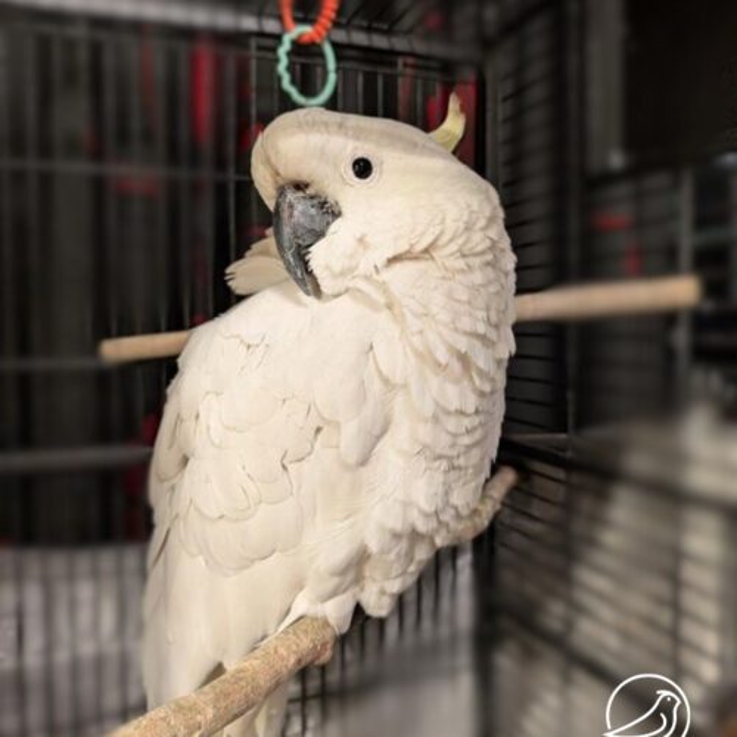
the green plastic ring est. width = 33 millimetres
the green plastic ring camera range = 591 millimetres
